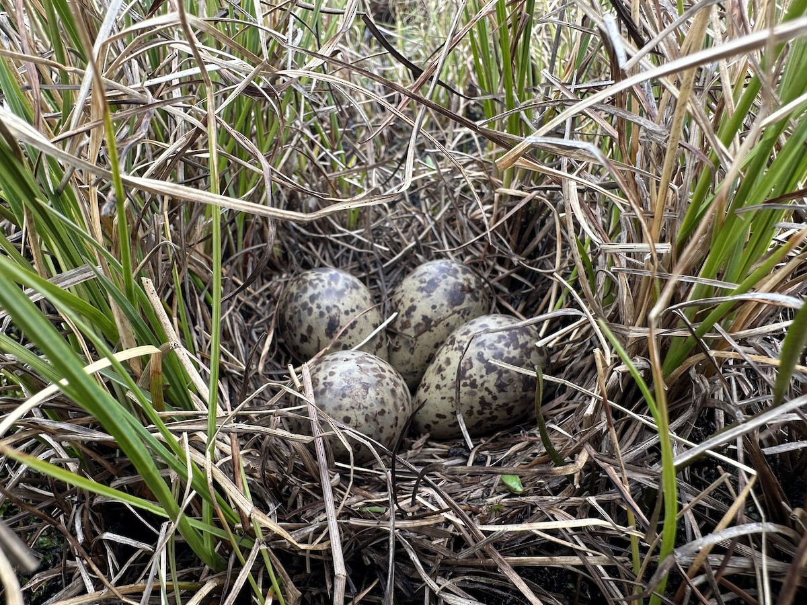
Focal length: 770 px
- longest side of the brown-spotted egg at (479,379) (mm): 42
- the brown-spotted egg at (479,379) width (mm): 29
